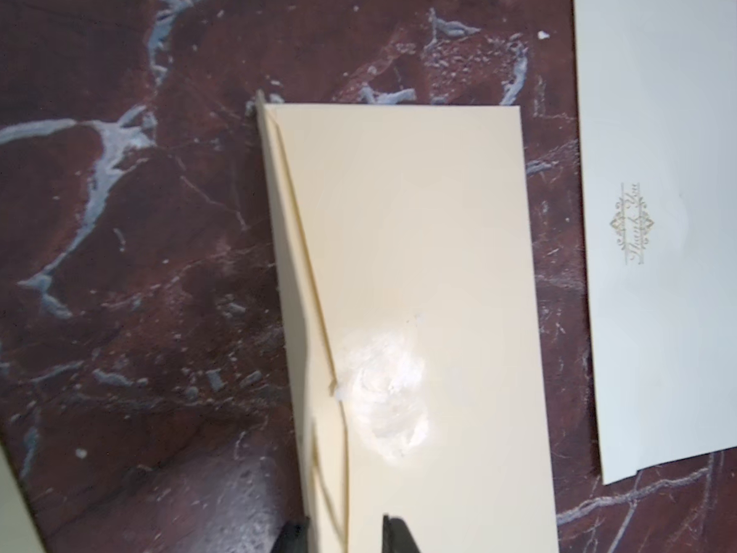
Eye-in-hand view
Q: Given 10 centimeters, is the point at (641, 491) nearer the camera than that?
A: Nope.
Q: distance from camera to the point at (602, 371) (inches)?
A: 7.7 inches.
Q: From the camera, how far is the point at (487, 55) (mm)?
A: 182 millimeters.
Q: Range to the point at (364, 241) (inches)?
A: 6.2 inches.
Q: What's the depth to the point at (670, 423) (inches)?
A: 8.3 inches.
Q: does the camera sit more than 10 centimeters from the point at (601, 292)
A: Yep.
